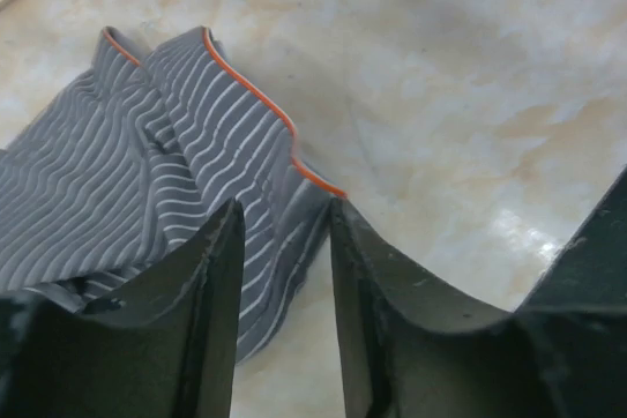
The camera sees the grey striped underwear near <161, 139> at a depth of 23.4 cm.
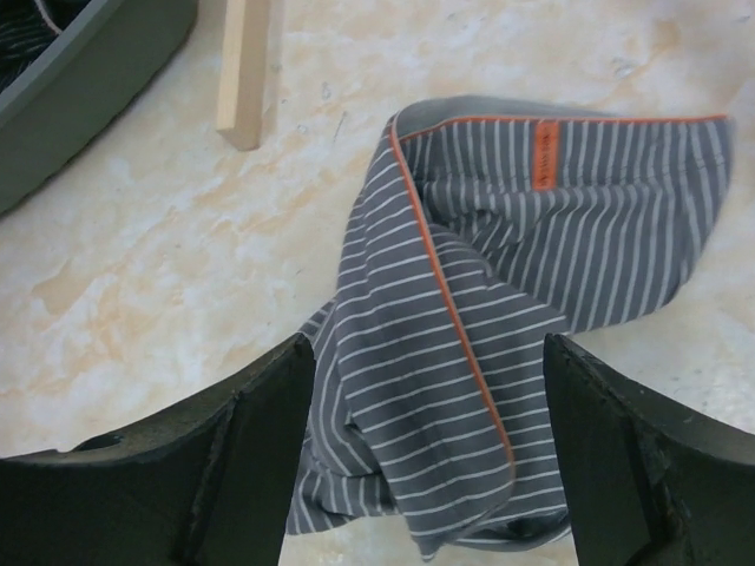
The camera sees the cloth near <534, 212> at a depth of 21.7 cm.
